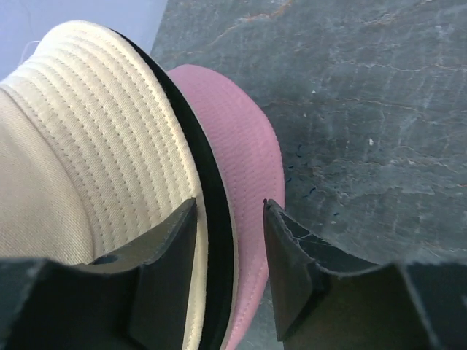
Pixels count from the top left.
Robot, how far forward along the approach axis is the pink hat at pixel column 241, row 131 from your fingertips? Roughly 5.2 cm.
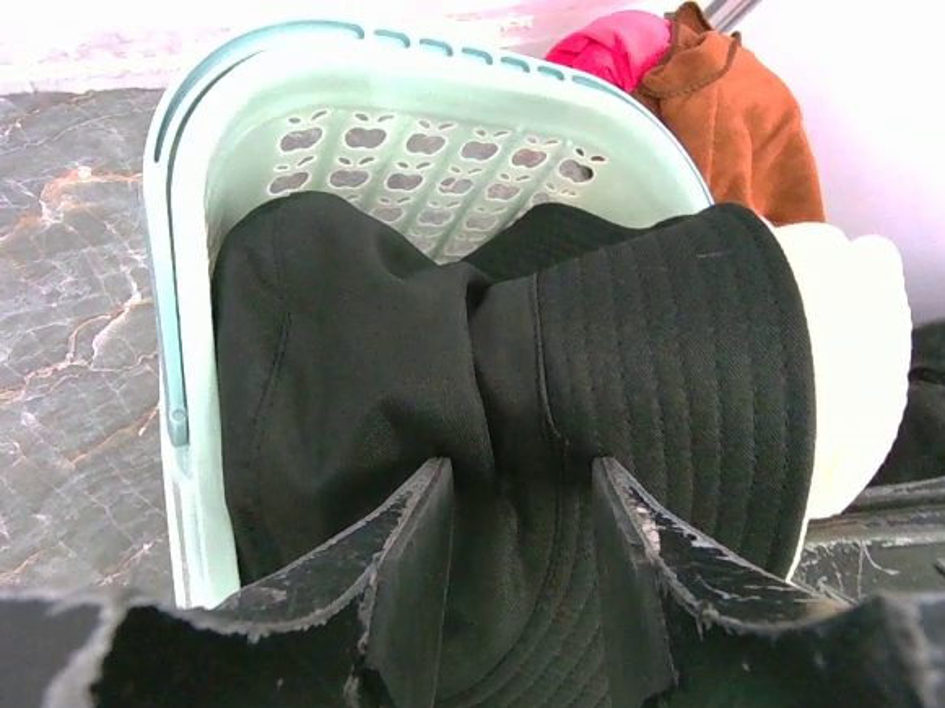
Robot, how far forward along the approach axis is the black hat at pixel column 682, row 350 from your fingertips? Roughly 1.7 cm.
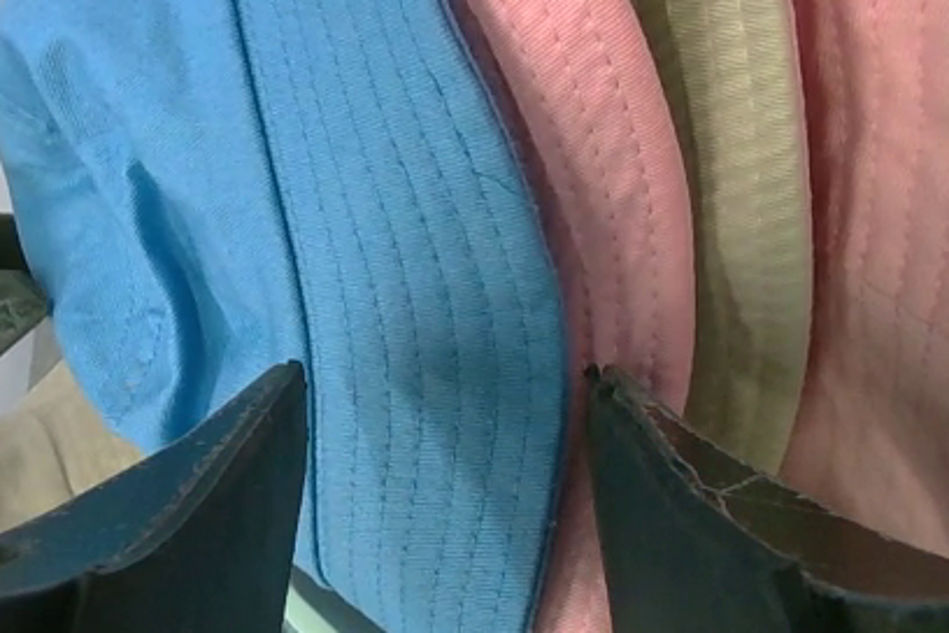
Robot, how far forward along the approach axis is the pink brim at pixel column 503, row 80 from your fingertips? Roughly 2.5 cm.
